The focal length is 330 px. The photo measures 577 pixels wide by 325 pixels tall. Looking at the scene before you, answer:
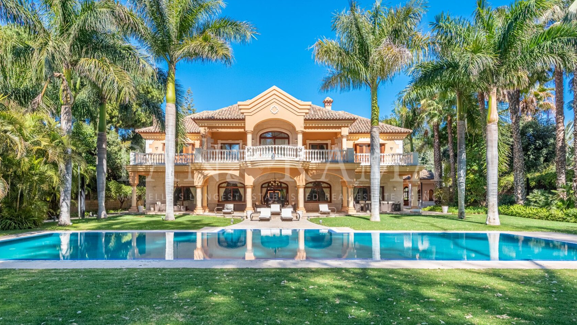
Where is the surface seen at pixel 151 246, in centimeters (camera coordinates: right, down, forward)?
(-486, 298, 1150)

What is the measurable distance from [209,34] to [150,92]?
2212cm

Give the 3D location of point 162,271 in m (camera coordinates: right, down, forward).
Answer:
(-2.83, 2.44, 7.25)

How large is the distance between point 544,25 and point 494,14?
471 cm

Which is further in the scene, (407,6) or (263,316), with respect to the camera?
(407,6)

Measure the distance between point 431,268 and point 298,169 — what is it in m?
16.1

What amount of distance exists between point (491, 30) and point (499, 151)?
12.1 metres

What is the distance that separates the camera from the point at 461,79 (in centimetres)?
1720

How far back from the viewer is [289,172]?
23.7m

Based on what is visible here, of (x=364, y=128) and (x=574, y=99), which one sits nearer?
(x=574, y=99)

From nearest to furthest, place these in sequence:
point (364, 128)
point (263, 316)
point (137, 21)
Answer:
point (263, 316), point (137, 21), point (364, 128)

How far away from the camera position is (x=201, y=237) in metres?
13.6

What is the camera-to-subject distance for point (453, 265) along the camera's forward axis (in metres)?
8.19

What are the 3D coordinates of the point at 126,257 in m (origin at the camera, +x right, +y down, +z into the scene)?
(-4.78, 2.81, 9.53)

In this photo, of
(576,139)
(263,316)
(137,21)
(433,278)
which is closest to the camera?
(263,316)

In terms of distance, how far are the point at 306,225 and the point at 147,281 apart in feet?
38.8

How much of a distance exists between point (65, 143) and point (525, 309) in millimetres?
18168

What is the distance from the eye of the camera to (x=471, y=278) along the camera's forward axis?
6930 mm

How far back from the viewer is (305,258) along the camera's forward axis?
9425 millimetres

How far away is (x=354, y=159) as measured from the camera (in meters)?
25.5

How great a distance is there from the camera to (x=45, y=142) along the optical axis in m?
14.9

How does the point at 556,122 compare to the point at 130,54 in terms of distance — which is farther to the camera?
the point at 556,122

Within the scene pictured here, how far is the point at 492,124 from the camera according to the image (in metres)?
17.0
